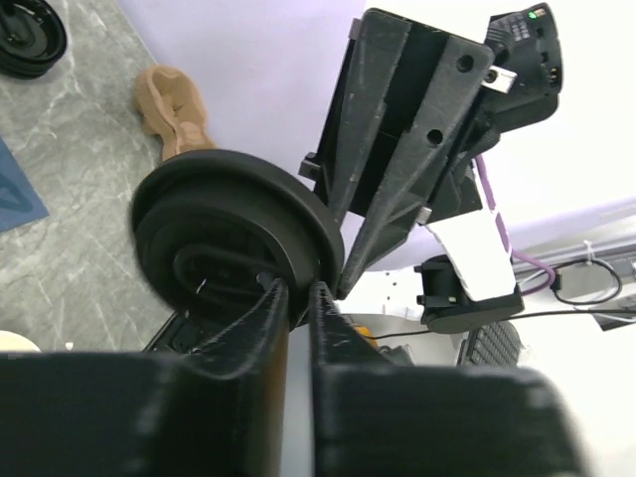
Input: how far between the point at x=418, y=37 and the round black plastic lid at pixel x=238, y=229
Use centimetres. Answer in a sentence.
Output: The distance from the point at x=418, y=37 to the round black plastic lid at pixel x=238, y=229 is 12.0 centimetres.
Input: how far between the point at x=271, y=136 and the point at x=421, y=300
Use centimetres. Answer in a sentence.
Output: The distance from the point at x=271, y=136 to the point at x=421, y=300 is 42.7 centimetres.
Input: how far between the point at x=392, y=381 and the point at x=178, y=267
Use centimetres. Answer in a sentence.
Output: The distance from the point at x=392, y=381 to the point at x=178, y=267 is 13.0 centimetres.
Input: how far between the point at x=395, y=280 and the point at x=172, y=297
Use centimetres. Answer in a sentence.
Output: The distance from the point at x=395, y=280 to the point at x=172, y=297 is 40.9 centimetres.
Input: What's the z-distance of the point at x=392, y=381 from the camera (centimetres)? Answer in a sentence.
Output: The point at x=392, y=381 lies at roughly 3.3 centimetres from the camera.
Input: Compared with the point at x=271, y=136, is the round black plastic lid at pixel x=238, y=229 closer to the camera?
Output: yes
